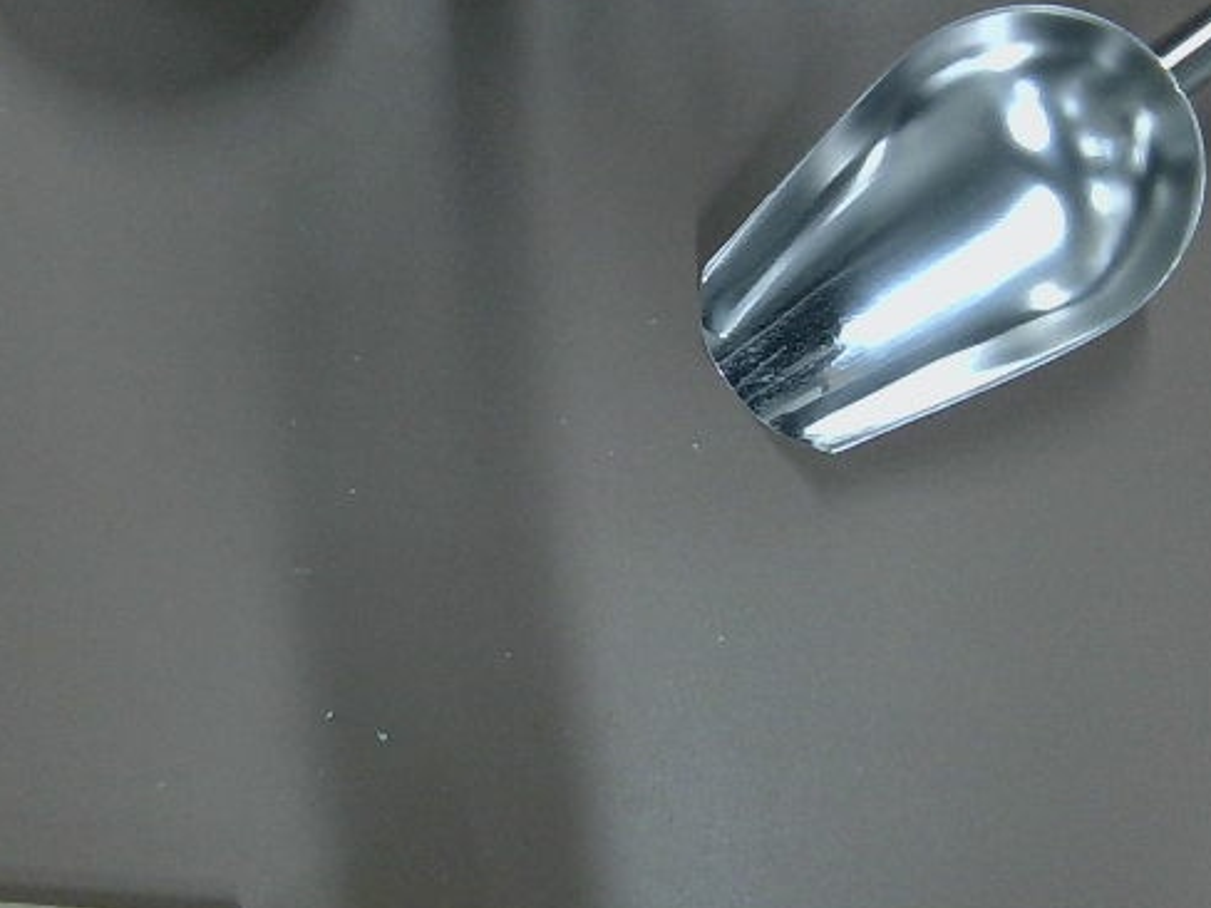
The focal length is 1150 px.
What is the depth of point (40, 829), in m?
0.398
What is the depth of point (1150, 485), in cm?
36.0
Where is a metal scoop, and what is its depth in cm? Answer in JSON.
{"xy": [946, 234], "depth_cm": 34.7}
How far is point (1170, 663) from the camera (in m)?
0.362
